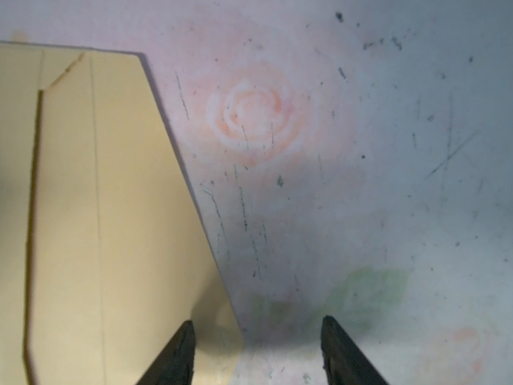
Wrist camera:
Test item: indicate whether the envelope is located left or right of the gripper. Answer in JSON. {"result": "left"}
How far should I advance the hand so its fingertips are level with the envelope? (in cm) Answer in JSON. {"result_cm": 0.9}
